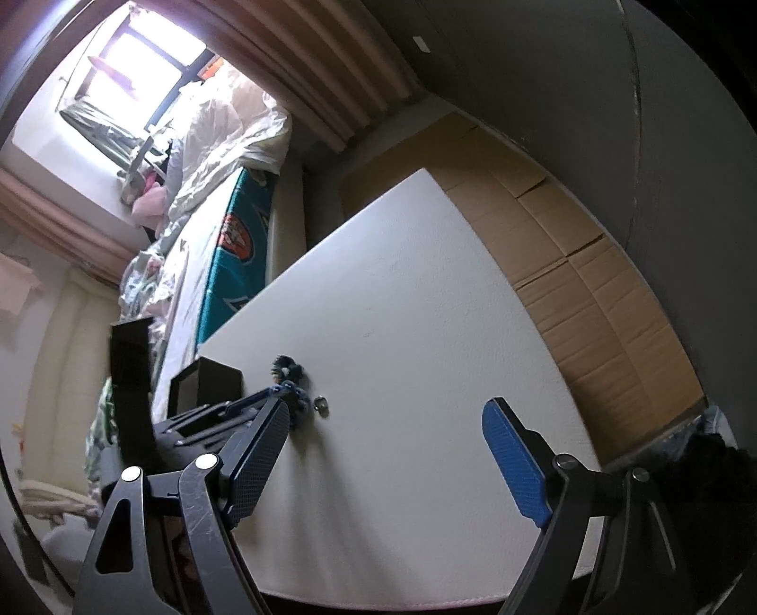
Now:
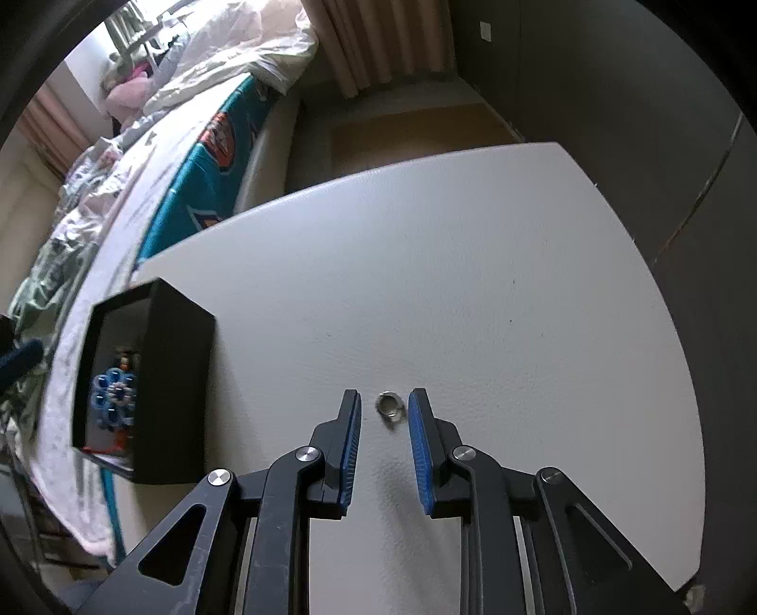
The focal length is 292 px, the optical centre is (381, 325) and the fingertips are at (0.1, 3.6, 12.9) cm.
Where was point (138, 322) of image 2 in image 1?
[194, 387]
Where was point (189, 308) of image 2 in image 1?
[222, 370]
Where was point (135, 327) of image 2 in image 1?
[192, 390]
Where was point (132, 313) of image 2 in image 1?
[190, 382]
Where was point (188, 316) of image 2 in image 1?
[222, 376]
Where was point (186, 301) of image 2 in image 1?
[220, 366]
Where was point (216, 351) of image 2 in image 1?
[243, 395]
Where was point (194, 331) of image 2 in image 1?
[227, 383]
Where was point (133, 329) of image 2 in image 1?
[192, 392]
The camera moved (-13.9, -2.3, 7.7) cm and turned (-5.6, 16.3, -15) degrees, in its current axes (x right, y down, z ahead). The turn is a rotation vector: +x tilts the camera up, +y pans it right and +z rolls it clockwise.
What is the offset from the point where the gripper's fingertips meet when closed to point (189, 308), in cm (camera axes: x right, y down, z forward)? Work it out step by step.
Match in image 1: (222, 370)
Lens distortion: too large to triangulate
Depth ~ 15.5 cm
Right of the camera ~ -12.1 cm
Down from the camera ~ -1.1 cm
From the fingertips = (right, down, depth) - fingertips = (-12.1, -1.1, 15.5) - (0.1, 3.6, 12.9) = (-12.2, -4.7, 2.6) cm
Between the fingers? no
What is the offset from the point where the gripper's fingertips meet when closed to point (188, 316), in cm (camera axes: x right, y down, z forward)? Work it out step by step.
Match in image 1: (222, 376)
Lens distortion: too large to triangulate
Depth ~ 15.4 cm
Right of the camera ~ -12.1 cm
Down from the camera ~ -0.6 cm
From the fingertips = (right, down, depth) - fingertips = (-12.1, -0.6, 15.4) - (0.1, 3.6, 12.9) = (-12.2, -4.2, 2.5) cm
Between the fingers? no
